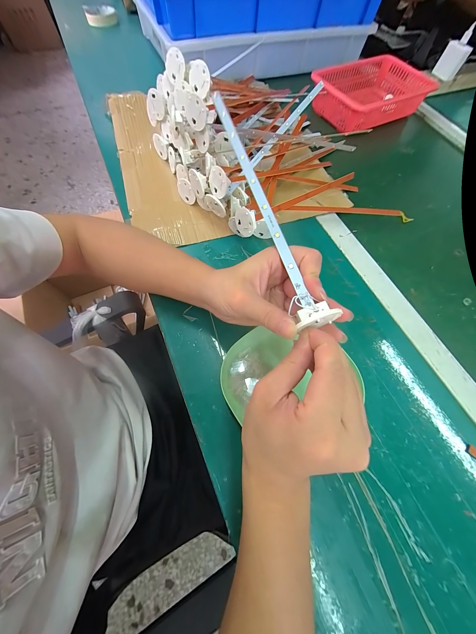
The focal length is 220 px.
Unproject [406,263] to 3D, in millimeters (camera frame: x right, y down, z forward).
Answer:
(275, -87, 357)

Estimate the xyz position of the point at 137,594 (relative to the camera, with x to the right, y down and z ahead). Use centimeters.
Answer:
(-32.9, 91.2, 71.5)

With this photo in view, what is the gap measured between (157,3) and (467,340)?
889mm

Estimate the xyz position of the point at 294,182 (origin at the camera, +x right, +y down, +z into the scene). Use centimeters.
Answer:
(10.3, -24.5, 39.7)

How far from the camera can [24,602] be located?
156 millimetres

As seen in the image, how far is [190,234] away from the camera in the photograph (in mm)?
357

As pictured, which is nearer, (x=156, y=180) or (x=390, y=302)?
(x=390, y=302)

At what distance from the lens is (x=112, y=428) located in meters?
0.31

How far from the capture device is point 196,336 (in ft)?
0.95

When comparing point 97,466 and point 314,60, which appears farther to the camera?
point 314,60

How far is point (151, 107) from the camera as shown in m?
0.38

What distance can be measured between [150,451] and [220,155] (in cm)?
50.1

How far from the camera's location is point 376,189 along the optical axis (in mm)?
427

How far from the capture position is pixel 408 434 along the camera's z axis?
9.82 inches

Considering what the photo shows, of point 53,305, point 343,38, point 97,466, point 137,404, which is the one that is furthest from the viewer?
point 53,305

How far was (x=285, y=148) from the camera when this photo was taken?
14.94 inches

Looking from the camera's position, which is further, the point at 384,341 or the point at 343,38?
the point at 343,38

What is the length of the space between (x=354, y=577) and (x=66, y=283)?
1.25 metres

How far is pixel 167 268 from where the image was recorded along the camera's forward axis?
0.24 metres

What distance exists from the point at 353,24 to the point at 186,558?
1.65 metres

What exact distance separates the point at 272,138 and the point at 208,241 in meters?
0.19

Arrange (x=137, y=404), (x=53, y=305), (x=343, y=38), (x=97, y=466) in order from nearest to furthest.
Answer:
1. (x=97, y=466)
2. (x=137, y=404)
3. (x=343, y=38)
4. (x=53, y=305)

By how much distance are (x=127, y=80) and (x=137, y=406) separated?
115.6cm
